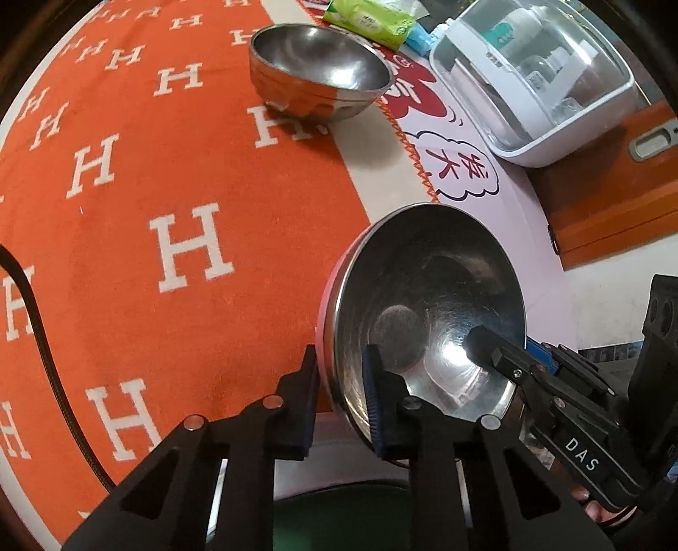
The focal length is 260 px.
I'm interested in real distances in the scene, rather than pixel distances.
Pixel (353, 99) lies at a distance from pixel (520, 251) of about 25.4 cm.
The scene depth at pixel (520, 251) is 25.8 cm.
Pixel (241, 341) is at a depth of 13.1 cm.
